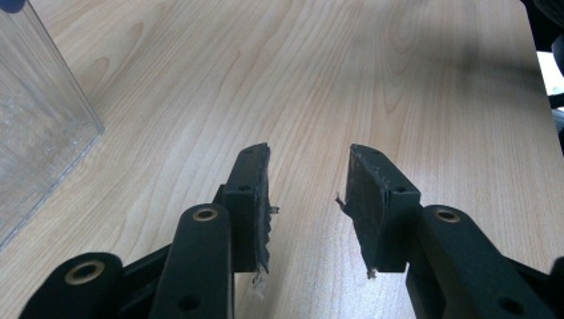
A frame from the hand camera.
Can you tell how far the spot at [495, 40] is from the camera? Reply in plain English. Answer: It's about 28.0 centimeters away.
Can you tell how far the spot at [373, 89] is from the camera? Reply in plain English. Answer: It's about 22.8 centimeters away.
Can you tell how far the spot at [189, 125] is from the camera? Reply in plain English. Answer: It's about 19.6 centimeters away.
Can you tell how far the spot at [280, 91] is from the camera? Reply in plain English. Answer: It's about 22.0 centimeters away.
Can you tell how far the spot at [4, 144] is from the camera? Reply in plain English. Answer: It's about 12.9 centimeters away.
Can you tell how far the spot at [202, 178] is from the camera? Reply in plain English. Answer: It's about 17.5 centimeters away.
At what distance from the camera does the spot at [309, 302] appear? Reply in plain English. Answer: That's 14.2 centimeters.
